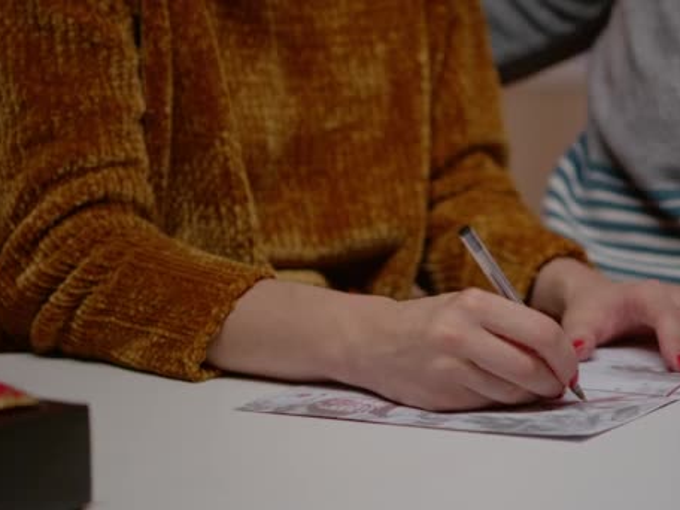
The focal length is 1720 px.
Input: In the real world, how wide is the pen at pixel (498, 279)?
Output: Around 9 millimeters, I'd say.
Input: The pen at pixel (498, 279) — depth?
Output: It's 1034 millimeters away.
